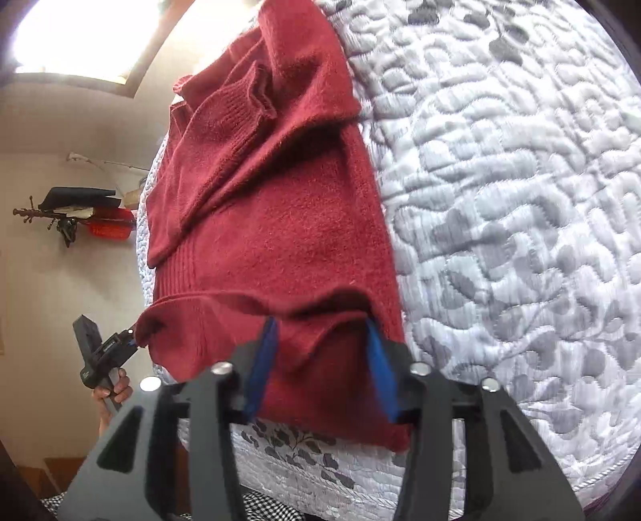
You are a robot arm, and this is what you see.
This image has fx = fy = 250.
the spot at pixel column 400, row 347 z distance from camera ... 0.091 metres
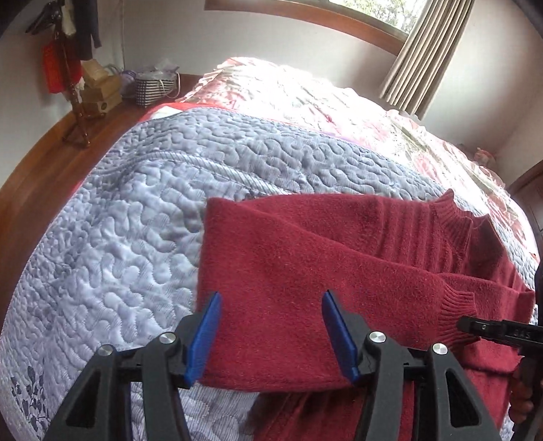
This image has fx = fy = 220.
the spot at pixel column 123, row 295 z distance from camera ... 0.164 metres
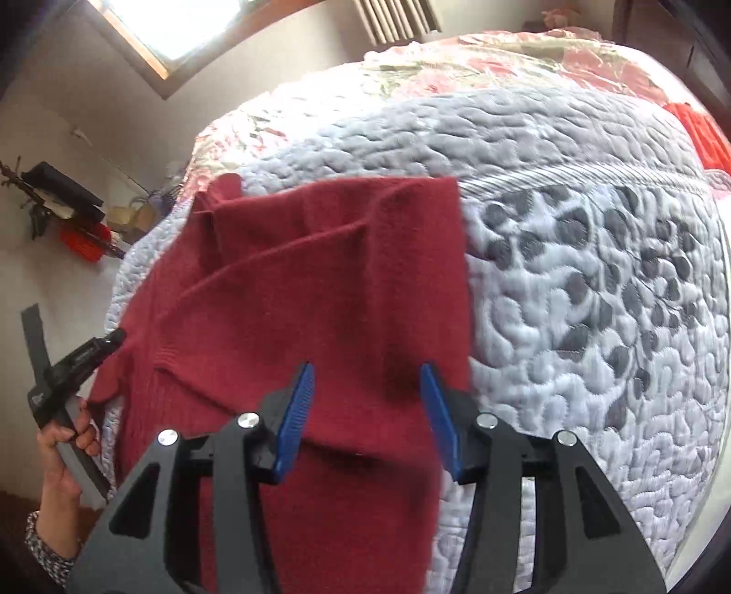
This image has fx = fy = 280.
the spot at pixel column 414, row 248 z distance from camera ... 0.173 metres
